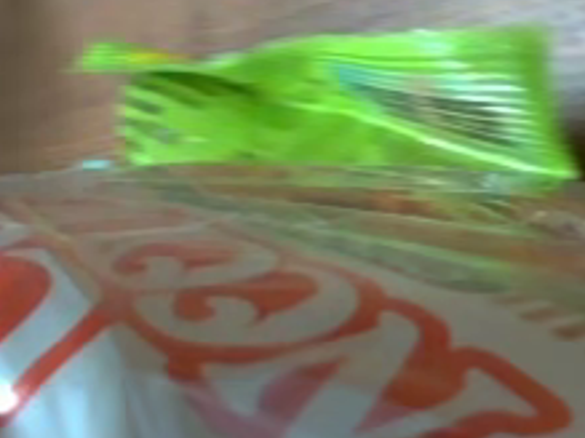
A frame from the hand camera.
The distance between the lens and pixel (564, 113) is 0.152 meters.
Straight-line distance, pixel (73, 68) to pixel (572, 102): 0.239 meters.
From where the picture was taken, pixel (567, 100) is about 0.151 meters away.
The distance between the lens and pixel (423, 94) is 0.136 meters.
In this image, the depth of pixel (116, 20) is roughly 0.313 meters.
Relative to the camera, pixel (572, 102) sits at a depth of 0.150 meters.
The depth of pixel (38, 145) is 0.375 meters.
